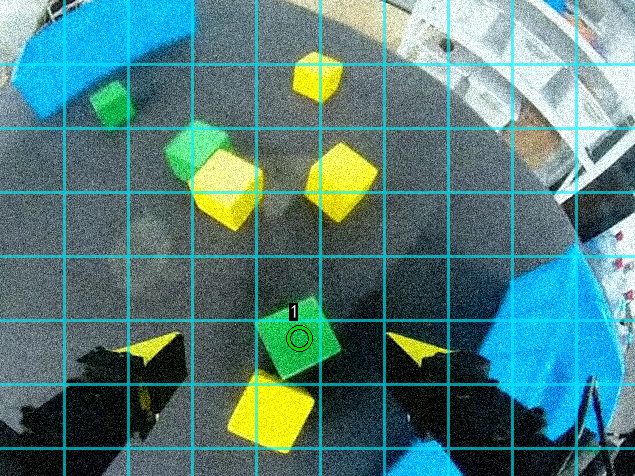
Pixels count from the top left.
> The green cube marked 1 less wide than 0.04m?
yes
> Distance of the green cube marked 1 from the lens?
0.113m
